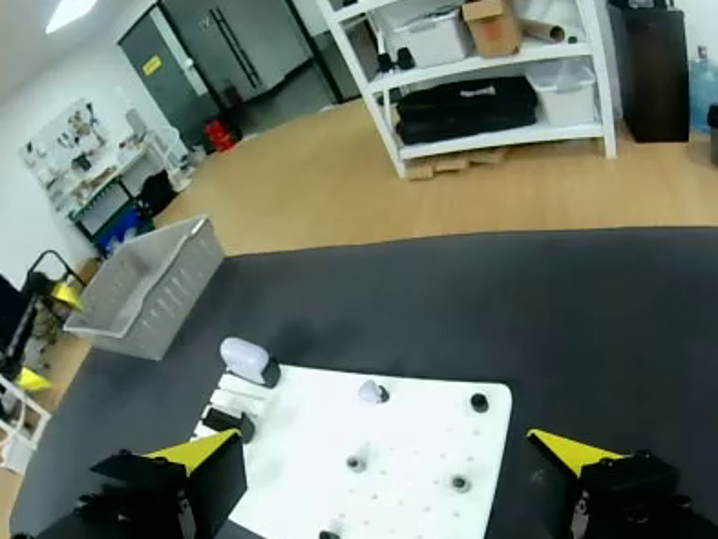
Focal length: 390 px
Estimate the distance between the camera and pixel (532, 357).
Answer: 27.0 cm.
Along the viewing direction, how far away is pixel (585, 512)?
Answer: 5.8 cm.
For my depth test, please say which of pixel (443, 88) and pixel (346, 152) is the farther object.
Answer: Pixel (346, 152).
how far away is pixel (530, 315) from the camera in this shot
Answer: 29.7 cm.
Which is more close to camera, pixel (569, 236) or pixel (371, 13)?
Answer: Pixel (569, 236).
Pixel (371, 13) from pixel (569, 236), distance?
Answer: 209.8 cm.
